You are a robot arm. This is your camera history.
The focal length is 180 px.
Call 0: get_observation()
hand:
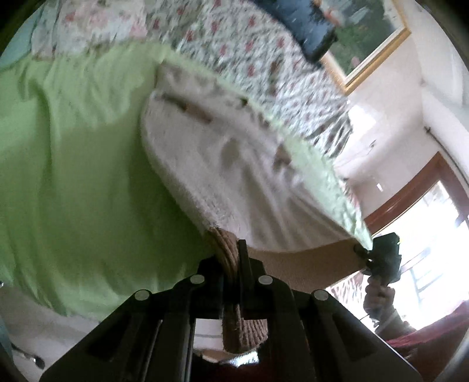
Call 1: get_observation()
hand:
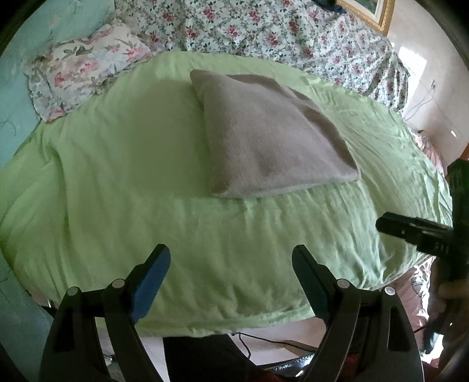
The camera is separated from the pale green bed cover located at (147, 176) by 8.1 inches.
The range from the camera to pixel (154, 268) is 3.4 inches.
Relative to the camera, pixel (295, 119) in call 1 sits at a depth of 9.6 inches.
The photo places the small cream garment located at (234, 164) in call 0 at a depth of 12.9 inches.
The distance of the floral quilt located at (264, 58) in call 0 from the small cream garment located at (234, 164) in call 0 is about 21.4 inches.
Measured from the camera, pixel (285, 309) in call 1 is 6.2 inches away.
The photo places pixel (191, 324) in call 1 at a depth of 5.7 inches.
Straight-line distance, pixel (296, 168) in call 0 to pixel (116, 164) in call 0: 21.9 inches.
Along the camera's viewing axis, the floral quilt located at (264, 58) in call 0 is 21.7 inches out.
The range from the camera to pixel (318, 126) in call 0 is 35.7 inches.
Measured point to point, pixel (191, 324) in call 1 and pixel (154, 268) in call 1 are 4.1 inches apart.
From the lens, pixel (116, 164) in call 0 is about 7.0 inches away.
